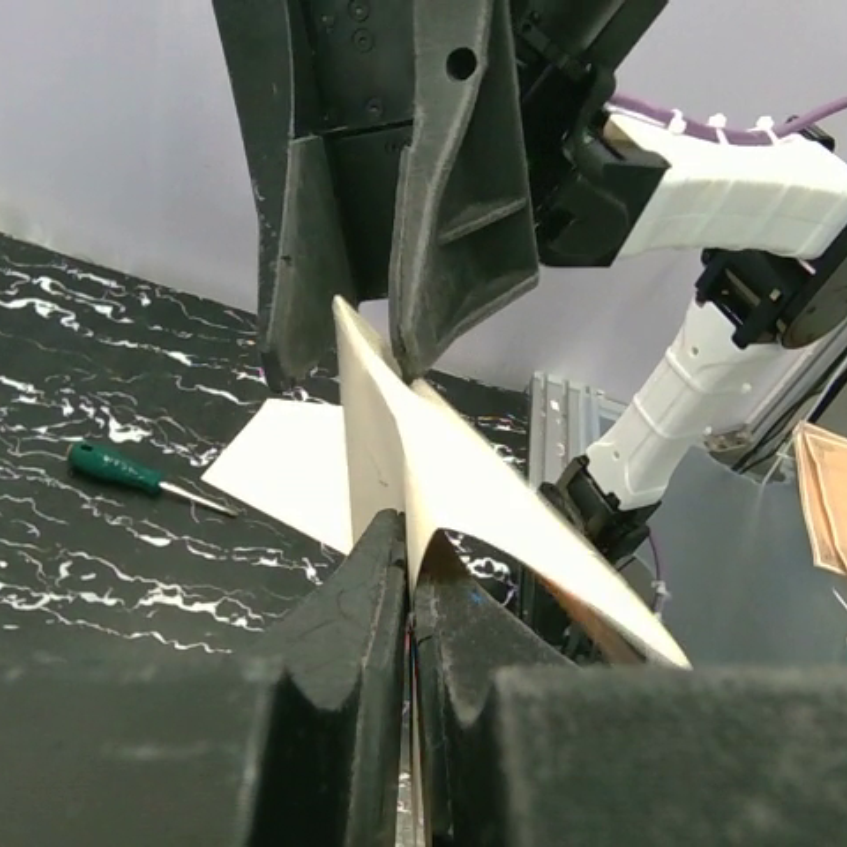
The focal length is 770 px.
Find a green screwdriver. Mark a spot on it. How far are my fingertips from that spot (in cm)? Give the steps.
Where the fingertips would meet: pixel (406, 521), depth ≈ 14.9 cm
Green screwdriver: pixel (97, 463), depth ≈ 69.2 cm
Forward = object depth − fingertip depth = 69.2 − 14.9 = 54.3 cm
Right of the fingertips ≈ -28.9 cm
Down from the fingertips ≈ 1.2 cm
Distance = √(forward² + right² + down²) = √(54.3² + (-28.9)² + 1.2²) = 61.5 cm
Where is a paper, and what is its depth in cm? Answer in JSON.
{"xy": [279, 468], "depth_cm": 77.4}
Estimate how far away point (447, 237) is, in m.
0.186
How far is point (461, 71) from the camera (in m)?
0.190
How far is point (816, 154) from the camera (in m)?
0.463
